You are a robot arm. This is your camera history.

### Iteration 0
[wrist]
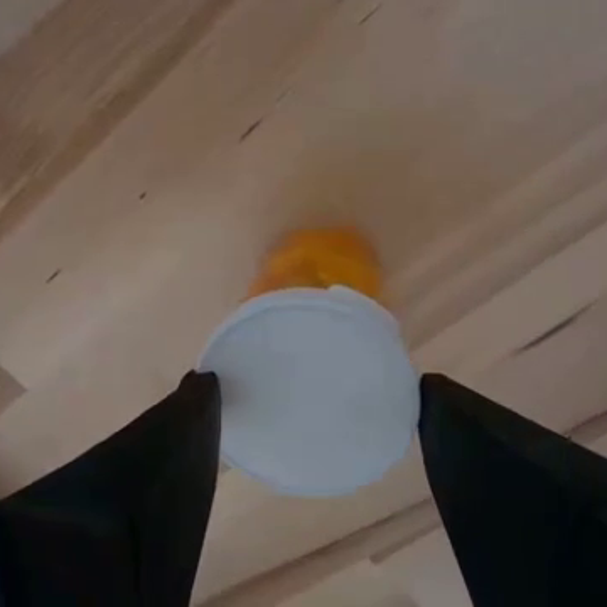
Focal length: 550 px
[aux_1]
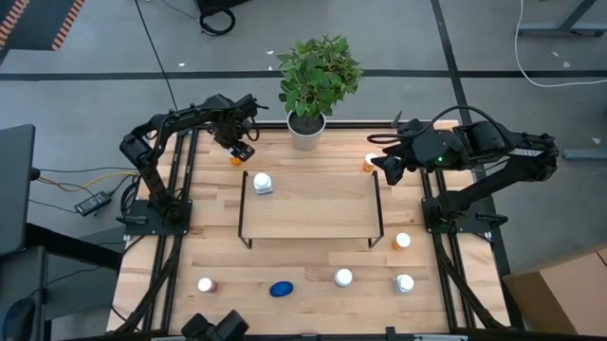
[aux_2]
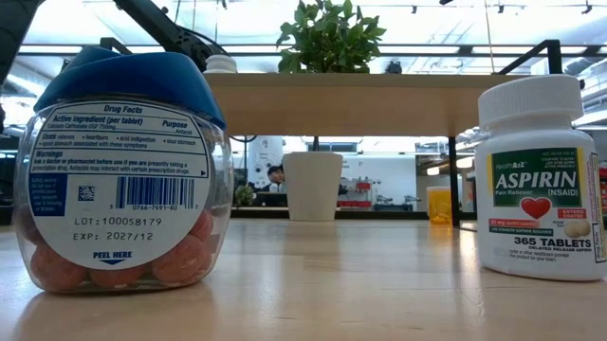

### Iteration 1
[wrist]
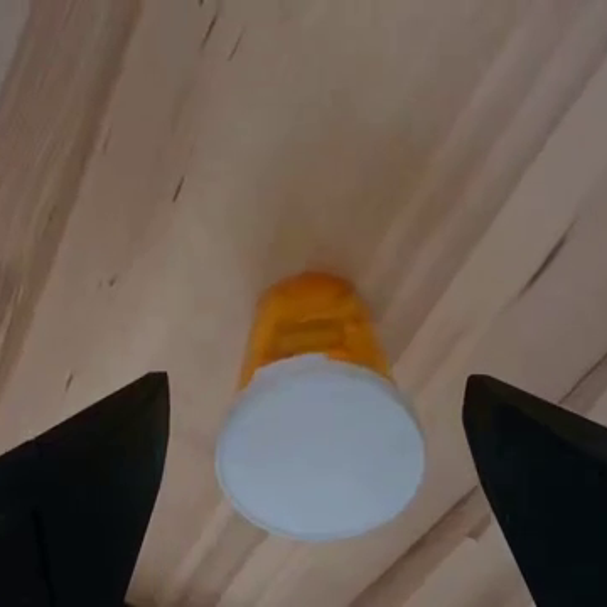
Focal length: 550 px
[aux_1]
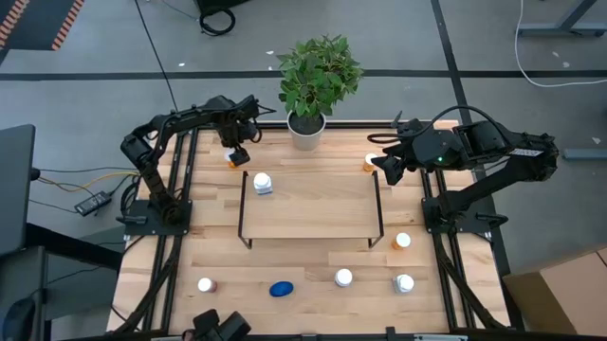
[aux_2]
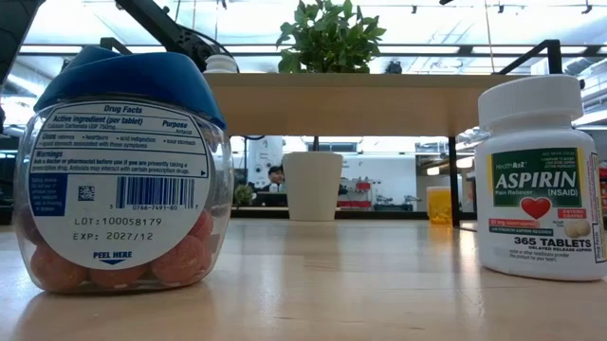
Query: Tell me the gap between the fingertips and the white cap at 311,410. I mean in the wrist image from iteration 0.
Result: 0.007 m
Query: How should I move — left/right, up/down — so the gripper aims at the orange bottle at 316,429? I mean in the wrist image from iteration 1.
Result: 0.003 m left / 0.004 m down
